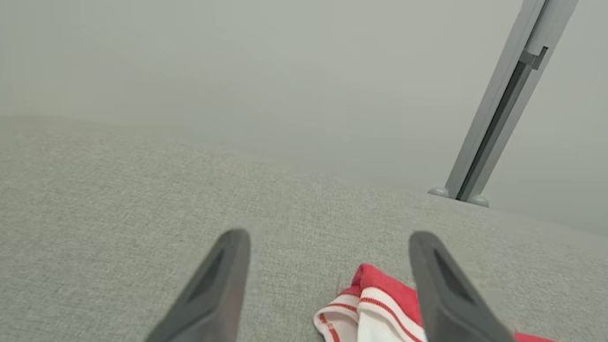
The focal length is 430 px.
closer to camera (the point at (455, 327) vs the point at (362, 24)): the point at (455, 327)
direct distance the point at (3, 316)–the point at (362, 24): 0.570 meters
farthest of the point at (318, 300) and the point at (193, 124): the point at (193, 124)
